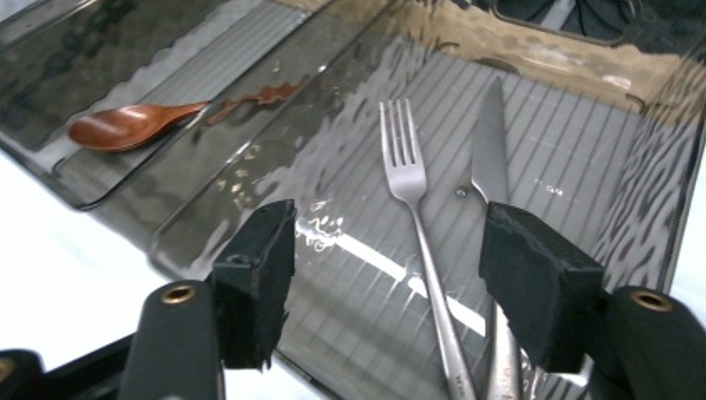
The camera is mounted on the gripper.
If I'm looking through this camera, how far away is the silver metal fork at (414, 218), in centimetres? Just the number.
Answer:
20.8
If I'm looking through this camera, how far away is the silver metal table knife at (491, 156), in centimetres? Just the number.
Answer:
22.3
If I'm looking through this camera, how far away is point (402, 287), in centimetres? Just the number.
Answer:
19.2
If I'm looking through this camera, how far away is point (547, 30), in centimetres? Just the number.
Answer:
24.2
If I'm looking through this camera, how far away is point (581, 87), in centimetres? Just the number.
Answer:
24.8
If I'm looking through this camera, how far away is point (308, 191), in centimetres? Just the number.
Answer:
21.9
